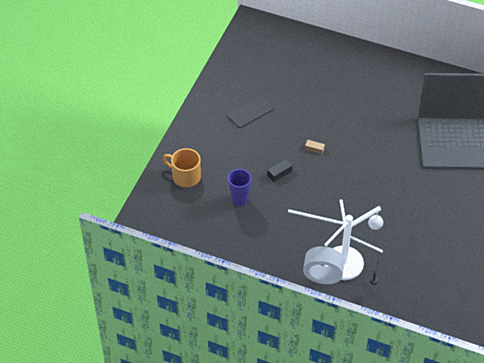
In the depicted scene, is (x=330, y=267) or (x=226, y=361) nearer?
(x=330, y=267)

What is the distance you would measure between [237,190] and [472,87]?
0.822m

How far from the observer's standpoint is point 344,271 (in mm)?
3524

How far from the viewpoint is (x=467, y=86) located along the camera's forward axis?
12.432 feet

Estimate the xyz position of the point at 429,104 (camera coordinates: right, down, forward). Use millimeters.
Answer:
(594, -243, 3846)

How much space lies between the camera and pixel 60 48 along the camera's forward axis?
5159 millimetres

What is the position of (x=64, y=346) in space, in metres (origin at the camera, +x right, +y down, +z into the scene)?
(-0.624, 0.581, 4.266)

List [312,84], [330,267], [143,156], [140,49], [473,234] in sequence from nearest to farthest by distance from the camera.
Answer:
[330,267], [473,234], [312,84], [143,156], [140,49]

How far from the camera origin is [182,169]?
376.8cm

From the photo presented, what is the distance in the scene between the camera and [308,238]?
361.2 cm

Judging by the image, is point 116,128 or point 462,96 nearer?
point 462,96

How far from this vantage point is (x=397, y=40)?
4.065 m

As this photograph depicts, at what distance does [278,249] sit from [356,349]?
0.414 metres

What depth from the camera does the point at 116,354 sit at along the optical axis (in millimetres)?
3951

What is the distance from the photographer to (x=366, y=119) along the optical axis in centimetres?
390.0

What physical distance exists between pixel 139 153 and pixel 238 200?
122.5cm

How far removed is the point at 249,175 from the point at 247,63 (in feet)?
1.884
